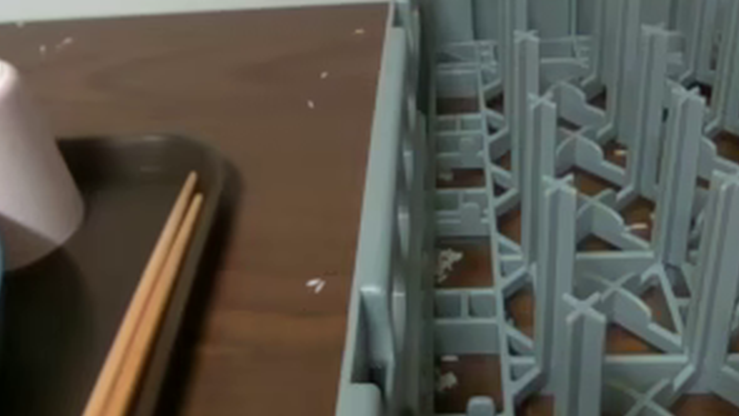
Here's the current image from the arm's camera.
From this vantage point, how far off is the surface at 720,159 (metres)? I'd say 0.382 metres.
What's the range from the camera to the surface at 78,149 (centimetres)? 44.3 centimetres, roughly.
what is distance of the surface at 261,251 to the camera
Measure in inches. The surface at 261,251 sits about 15.1 inches away.
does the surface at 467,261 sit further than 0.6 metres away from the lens no
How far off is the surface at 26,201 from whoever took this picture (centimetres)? 37.8 centimetres from the camera.
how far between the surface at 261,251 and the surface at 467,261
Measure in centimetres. Straight line: 9.5 centimetres.
